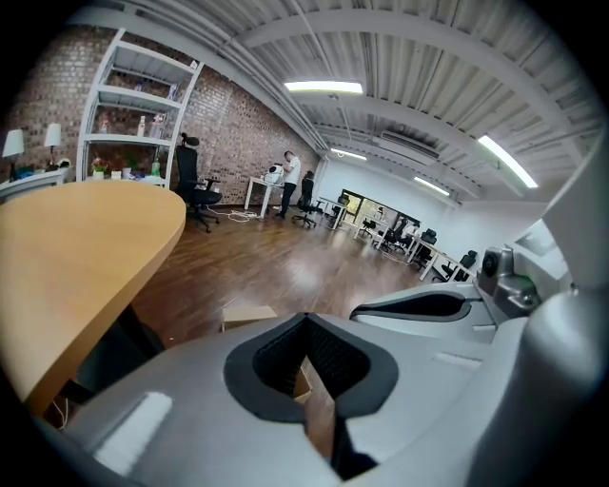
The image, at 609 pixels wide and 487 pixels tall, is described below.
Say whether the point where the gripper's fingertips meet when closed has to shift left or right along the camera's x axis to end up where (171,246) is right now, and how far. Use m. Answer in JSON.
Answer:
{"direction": "left", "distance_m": 0.236}

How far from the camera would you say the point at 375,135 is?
3.038 m

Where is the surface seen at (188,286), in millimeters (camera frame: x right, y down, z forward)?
(-858, 325, 875)

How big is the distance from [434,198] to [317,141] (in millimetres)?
4752

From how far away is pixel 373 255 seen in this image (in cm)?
308.7

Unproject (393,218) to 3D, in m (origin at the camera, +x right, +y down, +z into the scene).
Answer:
(3.555, -0.999, 5.110)

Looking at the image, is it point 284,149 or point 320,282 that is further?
point 284,149

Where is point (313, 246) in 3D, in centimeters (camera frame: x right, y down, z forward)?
(16.1, 5.9, 240.7)

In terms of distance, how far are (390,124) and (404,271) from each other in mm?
3366

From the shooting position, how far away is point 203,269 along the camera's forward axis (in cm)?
109.2

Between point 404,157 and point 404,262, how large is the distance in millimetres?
2935

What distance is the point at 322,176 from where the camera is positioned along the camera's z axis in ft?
18.793

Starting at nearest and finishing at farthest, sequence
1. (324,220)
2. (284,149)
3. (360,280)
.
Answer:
(360,280)
(284,149)
(324,220)

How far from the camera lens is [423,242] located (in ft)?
9.982

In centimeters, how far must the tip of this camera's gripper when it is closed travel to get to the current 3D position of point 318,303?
121.4

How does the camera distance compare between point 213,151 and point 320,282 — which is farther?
point 213,151

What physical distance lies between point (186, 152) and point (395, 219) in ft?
20.806

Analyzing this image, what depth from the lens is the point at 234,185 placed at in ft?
9.040

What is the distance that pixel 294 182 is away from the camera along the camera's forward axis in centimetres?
297.7

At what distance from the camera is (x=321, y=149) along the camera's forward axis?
16.131 feet

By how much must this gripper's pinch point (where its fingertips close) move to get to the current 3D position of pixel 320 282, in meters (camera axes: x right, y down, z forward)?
(0.170, 0.372, 1.423)

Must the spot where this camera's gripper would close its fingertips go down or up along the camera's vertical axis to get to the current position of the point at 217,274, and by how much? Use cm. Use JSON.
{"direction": "down", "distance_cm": 21.6}

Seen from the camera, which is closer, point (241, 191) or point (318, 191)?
point (241, 191)

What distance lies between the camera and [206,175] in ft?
6.824

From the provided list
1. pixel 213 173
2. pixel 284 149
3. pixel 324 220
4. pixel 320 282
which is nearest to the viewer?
pixel 320 282

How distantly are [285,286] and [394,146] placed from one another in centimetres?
388.5

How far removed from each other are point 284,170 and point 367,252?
8.677 feet
